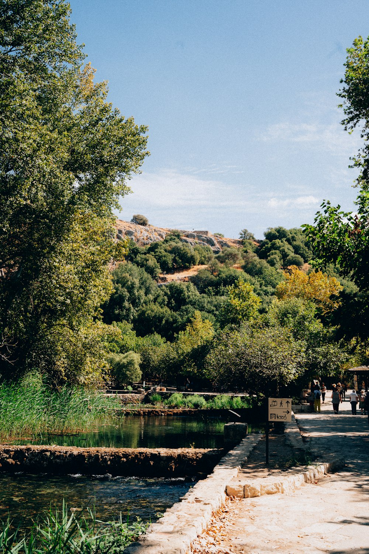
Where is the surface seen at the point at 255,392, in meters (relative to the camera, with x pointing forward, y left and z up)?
(18.39, -3.23, -5.24)

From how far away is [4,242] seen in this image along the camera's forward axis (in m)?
14.4

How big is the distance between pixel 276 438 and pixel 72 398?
828 centimetres

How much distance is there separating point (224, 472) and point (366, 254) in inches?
294

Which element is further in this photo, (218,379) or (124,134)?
(218,379)

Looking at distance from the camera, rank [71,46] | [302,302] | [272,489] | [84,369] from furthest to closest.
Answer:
[302,302] > [84,369] > [71,46] > [272,489]

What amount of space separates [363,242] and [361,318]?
7.66ft

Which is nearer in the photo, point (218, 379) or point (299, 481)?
point (299, 481)

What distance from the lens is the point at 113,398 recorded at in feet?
76.4

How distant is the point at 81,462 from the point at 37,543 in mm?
5074

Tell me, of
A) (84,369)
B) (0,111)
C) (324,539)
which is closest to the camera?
(324,539)

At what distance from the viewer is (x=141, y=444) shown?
49.2 feet

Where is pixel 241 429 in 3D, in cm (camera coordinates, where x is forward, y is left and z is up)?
(1253, -178, -472)

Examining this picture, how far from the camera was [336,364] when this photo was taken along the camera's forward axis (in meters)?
26.9

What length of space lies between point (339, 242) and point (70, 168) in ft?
32.6

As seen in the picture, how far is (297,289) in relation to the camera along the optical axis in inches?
1791

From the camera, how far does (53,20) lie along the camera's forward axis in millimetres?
13867

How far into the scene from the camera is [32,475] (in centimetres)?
1078

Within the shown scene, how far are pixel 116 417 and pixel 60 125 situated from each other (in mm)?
13981

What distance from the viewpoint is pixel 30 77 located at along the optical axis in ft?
47.7

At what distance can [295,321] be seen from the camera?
3095cm

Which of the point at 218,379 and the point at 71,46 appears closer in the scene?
the point at 71,46

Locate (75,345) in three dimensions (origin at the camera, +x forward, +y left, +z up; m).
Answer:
(17.39, 4.67, -2.93)
